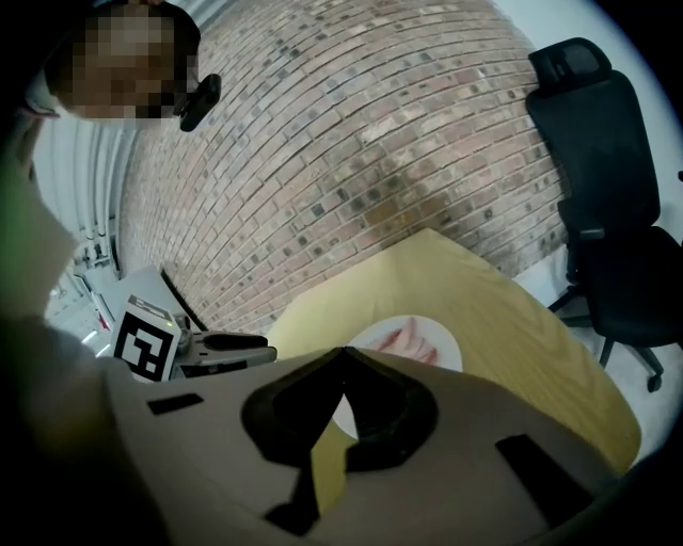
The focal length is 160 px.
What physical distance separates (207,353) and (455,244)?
451mm

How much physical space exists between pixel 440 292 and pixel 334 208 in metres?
0.439

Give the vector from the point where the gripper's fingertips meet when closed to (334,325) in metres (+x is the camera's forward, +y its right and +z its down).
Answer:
(0.212, -0.013, 0.070)

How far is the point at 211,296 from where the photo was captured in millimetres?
860

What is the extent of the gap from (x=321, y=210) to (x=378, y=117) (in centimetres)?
36.5

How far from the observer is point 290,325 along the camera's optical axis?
1.461 ft

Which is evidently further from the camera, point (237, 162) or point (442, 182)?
point (237, 162)

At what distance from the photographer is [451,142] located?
38.4 centimetres

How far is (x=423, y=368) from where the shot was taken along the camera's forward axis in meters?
0.071

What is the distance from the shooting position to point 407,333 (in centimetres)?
18.6

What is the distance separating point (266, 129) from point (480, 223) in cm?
84.8

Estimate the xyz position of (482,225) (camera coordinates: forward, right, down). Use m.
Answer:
(0.464, 0.498, -0.145)

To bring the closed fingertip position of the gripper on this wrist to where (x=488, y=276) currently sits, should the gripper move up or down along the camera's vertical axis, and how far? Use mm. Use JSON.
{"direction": "up", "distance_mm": 38}

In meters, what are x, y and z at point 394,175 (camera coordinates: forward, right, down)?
(0.465, 0.161, -0.291)

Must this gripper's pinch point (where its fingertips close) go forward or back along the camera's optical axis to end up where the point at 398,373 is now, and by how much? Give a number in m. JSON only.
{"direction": "back", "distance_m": 0.039}

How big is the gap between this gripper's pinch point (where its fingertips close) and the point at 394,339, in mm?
117

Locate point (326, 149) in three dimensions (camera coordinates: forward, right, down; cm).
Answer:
(46.4, -6.0, -38.5)

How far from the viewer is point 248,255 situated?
26.78 inches

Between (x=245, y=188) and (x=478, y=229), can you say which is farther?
(x=245, y=188)

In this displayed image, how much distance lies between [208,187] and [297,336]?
30.42 inches

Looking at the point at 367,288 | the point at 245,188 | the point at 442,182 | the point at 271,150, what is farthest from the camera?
the point at 245,188

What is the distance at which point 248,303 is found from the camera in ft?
2.650

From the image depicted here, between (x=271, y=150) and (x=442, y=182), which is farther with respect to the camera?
(x=271, y=150)

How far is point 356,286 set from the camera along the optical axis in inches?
16.86

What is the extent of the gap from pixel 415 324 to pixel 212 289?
3.639 feet

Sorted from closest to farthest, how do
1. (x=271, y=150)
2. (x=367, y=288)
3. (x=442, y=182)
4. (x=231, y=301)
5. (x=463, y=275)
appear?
(x=463, y=275) < (x=367, y=288) < (x=442, y=182) < (x=271, y=150) < (x=231, y=301)

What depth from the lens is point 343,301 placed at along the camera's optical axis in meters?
0.397
